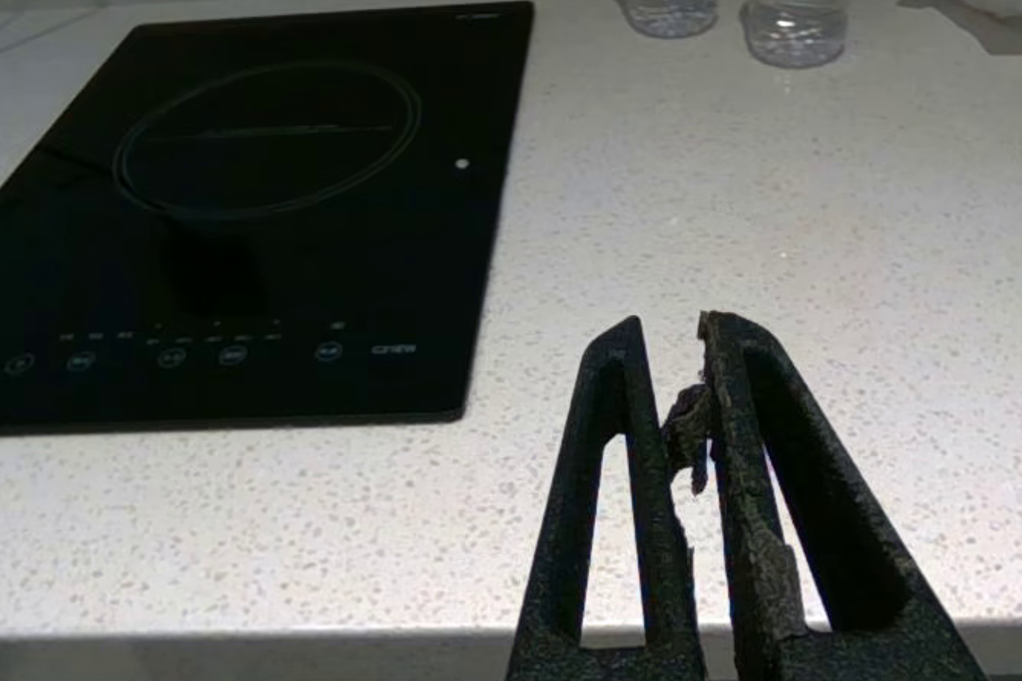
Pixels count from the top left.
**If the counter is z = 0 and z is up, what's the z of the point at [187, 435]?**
0.0 cm

